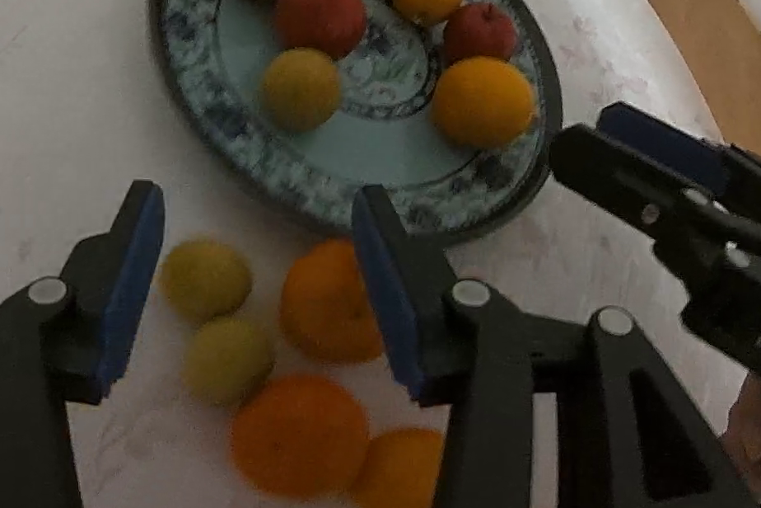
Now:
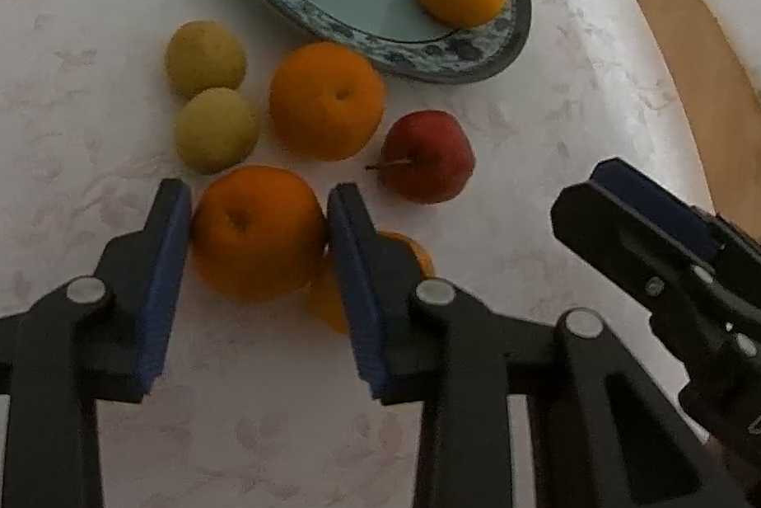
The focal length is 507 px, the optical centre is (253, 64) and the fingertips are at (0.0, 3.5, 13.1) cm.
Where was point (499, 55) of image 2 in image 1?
[532, 172]
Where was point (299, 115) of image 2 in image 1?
[320, 342]
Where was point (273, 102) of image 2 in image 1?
[286, 325]
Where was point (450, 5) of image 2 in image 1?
[474, 129]
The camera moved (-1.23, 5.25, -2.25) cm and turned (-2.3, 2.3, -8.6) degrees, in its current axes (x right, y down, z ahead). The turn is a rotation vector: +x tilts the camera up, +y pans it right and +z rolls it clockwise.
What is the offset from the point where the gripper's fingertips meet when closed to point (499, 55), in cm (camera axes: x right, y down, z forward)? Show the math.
Match in image 1: (532, 172)
Lens distortion: too large to triangulate
Depth by eye ≈ 19.4 cm
Right of the camera ≈ 10.3 cm
Down from the camera ≈ -0.4 cm
Offset = (right, down, depth) - fingertips = (10.3, -0.4, 19.4) - (0.0, 3.5, 13.1) = (10.3, -3.9, 6.3) cm
Between the fingers? no
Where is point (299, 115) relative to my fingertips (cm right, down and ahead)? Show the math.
Match in image 1: (320, 342)
Lens distortion: too large to triangulate
Depth by eye ≈ 14.0 cm
Right of the camera = (x - centre x) × depth / focal length = (299 - 253) × 14.0 / 507 = 1.3 cm
Down from the camera = (y - centre y) × depth / focal length = (115 - 64) × 14.0 / 507 = 1.4 cm
Offset = (right, down, depth) - fingertips = (1.3, 1.4, 14.0) - (0.0, 3.5, 13.1) = (1.3, -2.1, 0.9) cm
Between the fingers? maybe
